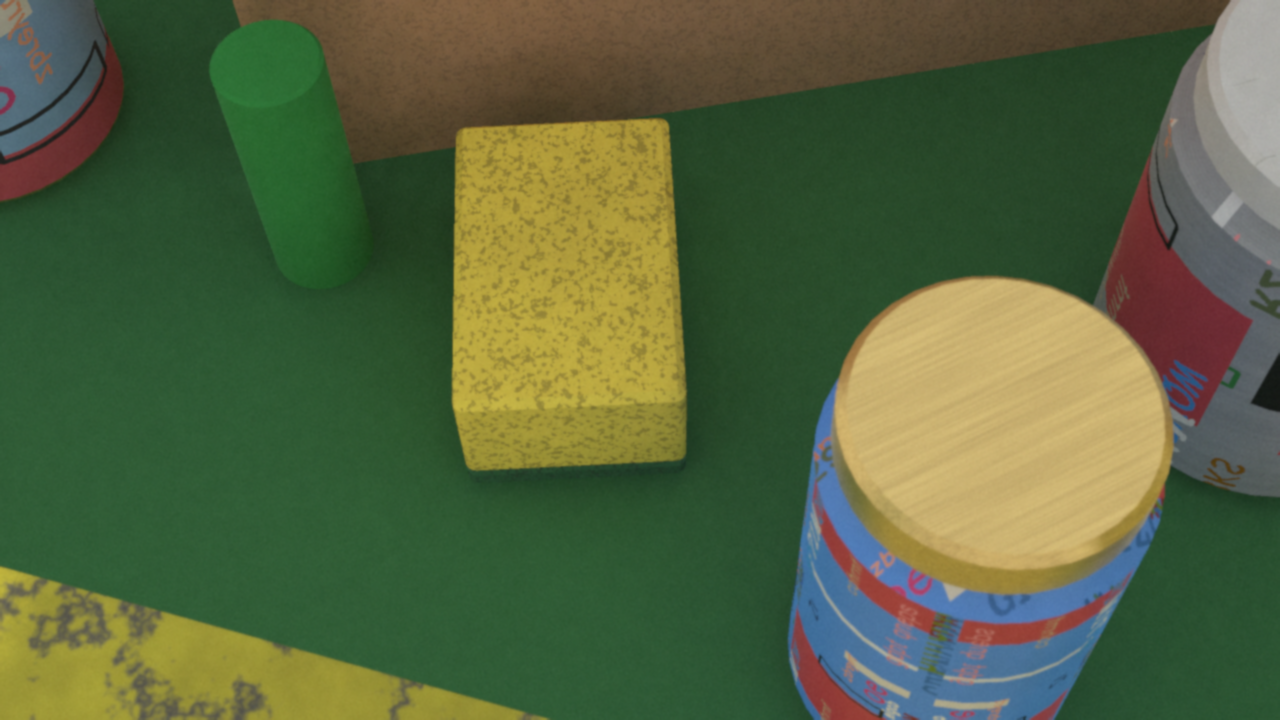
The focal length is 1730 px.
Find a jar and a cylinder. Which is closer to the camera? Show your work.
Jar: pixel (974, 505), depth ≈ 30.5 cm
Cylinder: pixel (293, 151), depth ≈ 42.5 cm
Compare the depths: 30.5 < 42.5
Answer: jar
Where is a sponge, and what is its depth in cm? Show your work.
Position in the image: (567, 302)
Endpoints: (556, 123), (573, 477)
Size in the image = √((573 - 556)² + (477 - 123)²) = 354 px
Real size ≈ 9.3 cm
Depth = focal length · real size / size in the image = 1730 · 9.3 / 354 = 45.4 cm
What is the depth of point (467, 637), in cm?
42.4
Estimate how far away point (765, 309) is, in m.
0.472
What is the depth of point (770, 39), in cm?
48.8
